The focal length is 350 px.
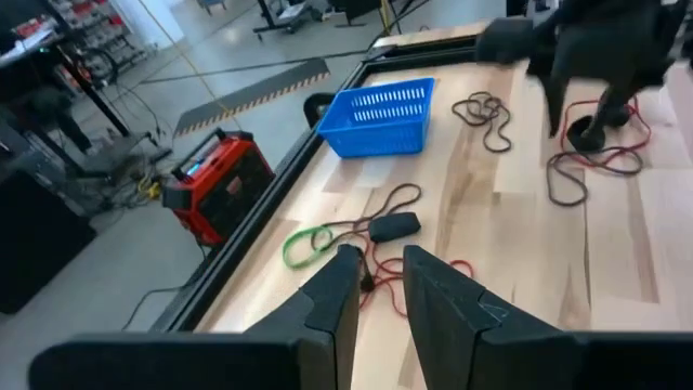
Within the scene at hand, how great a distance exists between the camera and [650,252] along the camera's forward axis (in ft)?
0.945

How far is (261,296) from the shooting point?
1.257ft

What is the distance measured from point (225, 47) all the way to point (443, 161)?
4.872 meters

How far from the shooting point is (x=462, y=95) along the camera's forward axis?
0.545 m

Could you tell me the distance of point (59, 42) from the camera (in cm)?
230.6

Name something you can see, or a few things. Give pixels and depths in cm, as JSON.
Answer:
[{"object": "teal basket", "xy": [376, 133], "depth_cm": 46.2}]

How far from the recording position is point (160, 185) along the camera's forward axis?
245.1 centimetres

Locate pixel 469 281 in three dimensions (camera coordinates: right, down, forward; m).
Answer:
(0.027, 0.019, 0.080)

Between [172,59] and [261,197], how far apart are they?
18.059 ft

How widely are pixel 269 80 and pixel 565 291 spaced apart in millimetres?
3397

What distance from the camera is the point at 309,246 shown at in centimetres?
41.5

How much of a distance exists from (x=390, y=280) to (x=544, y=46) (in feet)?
0.805

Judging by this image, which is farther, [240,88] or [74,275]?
[240,88]

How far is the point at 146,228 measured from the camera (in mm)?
2155

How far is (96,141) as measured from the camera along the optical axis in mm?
3153

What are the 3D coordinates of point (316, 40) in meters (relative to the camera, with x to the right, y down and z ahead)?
(-0.351, -1.684, 3.735)

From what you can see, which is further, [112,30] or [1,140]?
[112,30]
